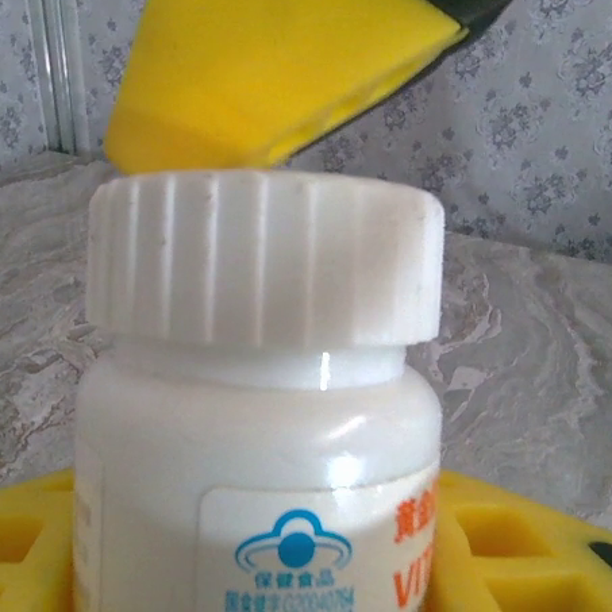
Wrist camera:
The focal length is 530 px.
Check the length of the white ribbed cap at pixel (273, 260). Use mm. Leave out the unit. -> 36
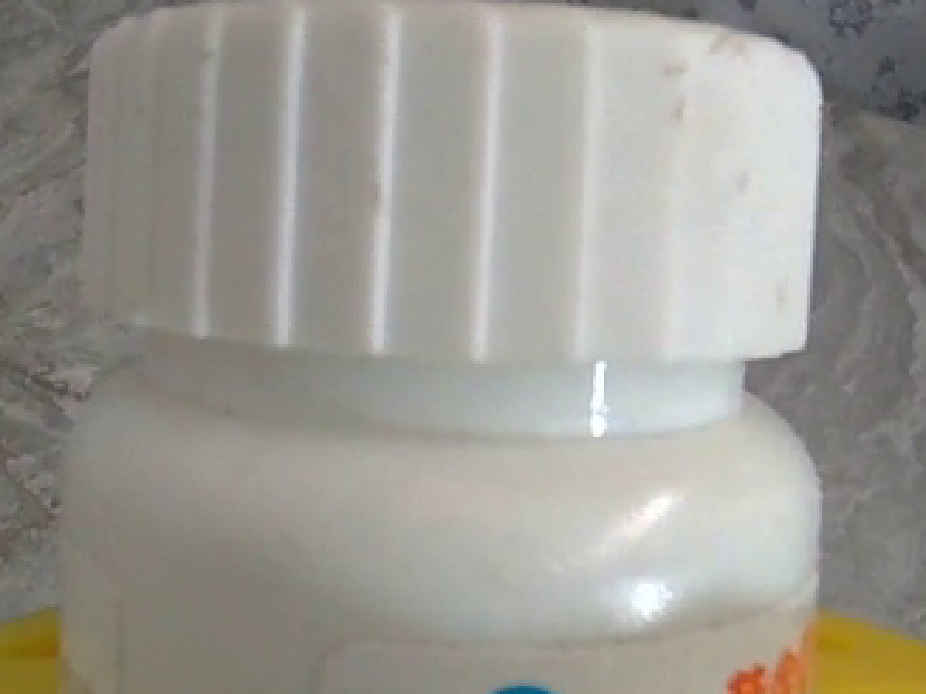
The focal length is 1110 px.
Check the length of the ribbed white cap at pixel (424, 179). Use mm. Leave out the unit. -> 37
